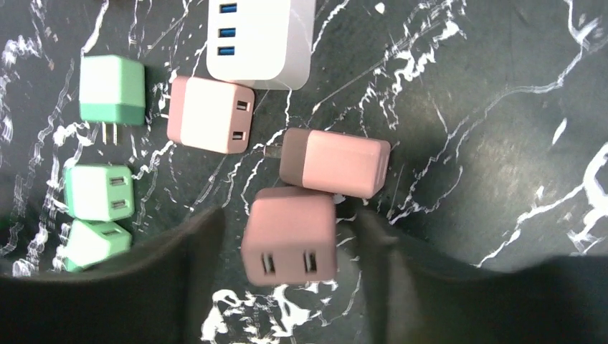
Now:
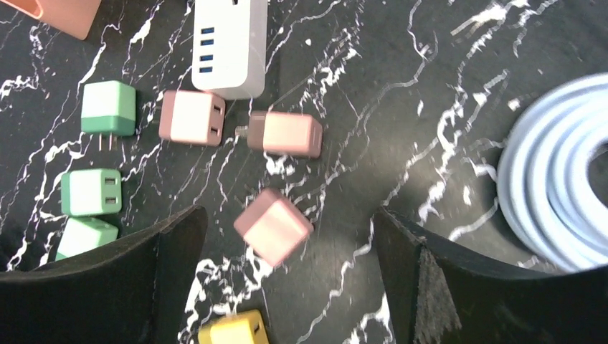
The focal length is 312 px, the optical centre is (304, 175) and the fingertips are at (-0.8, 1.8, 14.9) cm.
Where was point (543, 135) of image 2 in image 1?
out of view
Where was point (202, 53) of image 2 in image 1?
[221, 24]
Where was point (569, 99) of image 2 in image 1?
out of view
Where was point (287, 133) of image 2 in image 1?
[339, 166]
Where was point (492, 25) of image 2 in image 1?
out of view
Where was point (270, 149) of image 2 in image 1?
[312, 186]
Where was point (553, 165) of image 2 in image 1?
out of view
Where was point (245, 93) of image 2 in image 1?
[281, 85]
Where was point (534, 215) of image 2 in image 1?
out of view
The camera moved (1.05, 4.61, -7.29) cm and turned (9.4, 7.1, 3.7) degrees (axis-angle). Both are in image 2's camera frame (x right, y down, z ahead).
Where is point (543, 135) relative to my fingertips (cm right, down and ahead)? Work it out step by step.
In image 1: out of view, so can't triangulate
Depth ≈ 16.5 cm
Right of the camera ≈ 12.8 cm
Down from the camera ≈ -2.2 cm
From the fingertips = (right, down, depth) - fingertips = (12.8, -2.2, 16.5) - (-0.8, 1.8, 14.9) = (13.6, -4.0, 1.6) cm
Would closing now pinch that exact spot? no
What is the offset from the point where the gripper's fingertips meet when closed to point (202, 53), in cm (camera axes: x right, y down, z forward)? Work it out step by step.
In image 1: (221, 24)
Lens distortion: small
Corrected for the turn = (221, 24) rotated by (-9.4, -7.1, -3.7) degrees = (177, 85)
Disparity in y = 85 - 53 = 32 px
Pixels from centre = 85 - 175 = -90 px
Depth = (focal length · move down - pixels from centre · move ahead) / disparity = (312 · 4.61 - (-90) · (-7.29)) / 32 = (1438.32 - 656.1) / 32 = 782.22 / 32 = 24.4 cm
Right of the camera = (x - centre x) · depth / focal length = (202 - 304) · 24.4 / 312 = -8.0 cm
Down from the camera = (y - centre y) · depth / focal length = (53 - 175) · 24.4 / 312 = -9.5 cm
From the fingertips = (right, down, depth) - fingertips = (-8.0, -9.5, 24.4) - (-0.8, 1.8, 14.9) = (-7.2, -11.3, 9.5) cm
Would closing now pinch that exact spot? no
